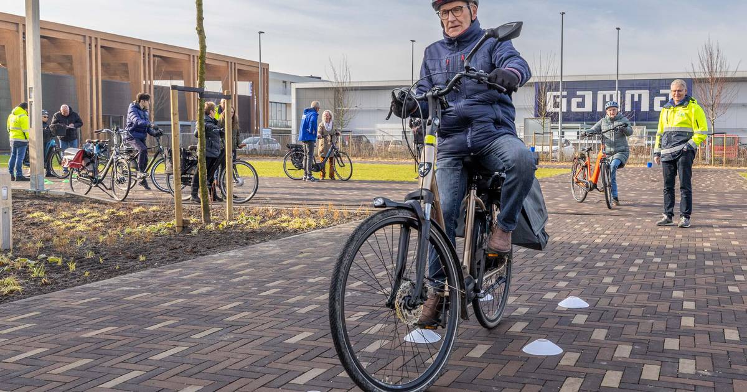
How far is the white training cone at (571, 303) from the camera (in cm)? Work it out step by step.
Opposite edges: (557, 304), (588, 304)
Real size ≈ 20.2 cm
Size in pixels = 588 - 557 = 31 px
Focal length ≈ 780 px
Depth = focal length × real size / size in pixels = 780 × 20.2 / 31 = 508.3 cm
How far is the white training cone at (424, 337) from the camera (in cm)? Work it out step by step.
Opposite edges: (405, 335), (441, 339)
Real size ≈ 15.5 cm
Size in pixels = √((441 - 405)² + (339 - 335)²) = 36 px
Depth = focal length × real size / size in pixels = 780 × 15.5 / 36 = 335.8 cm
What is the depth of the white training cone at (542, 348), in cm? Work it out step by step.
Opposite edges: (522, 348), (562, 350)
Real size ≈ 20.4 cm
Size in pixels = √((562 - 522)² + (350 - 348)²) = 40 px
Depth = focal length × real size / size in pixels = 780 × 20.4 / 40 = 397.8 cm
